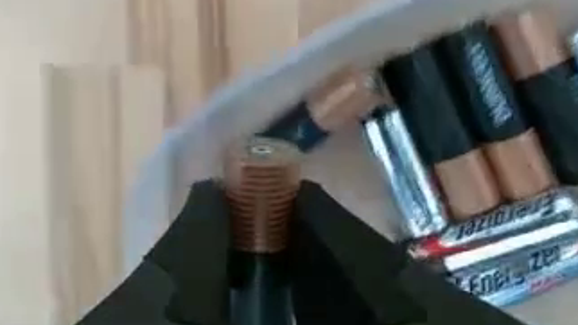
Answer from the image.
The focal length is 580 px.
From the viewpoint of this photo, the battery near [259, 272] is 9.7 cm away.
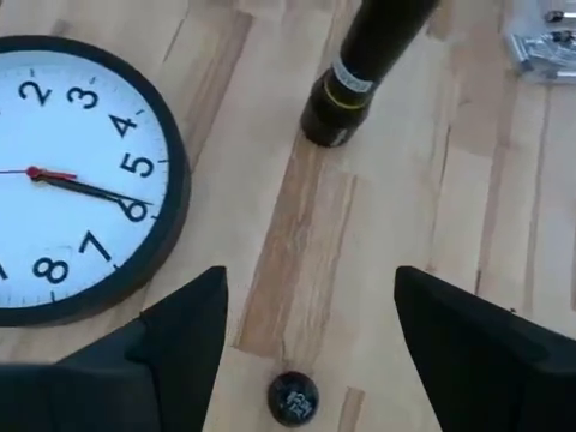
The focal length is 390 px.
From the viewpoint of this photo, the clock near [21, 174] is 26.9 cm away.
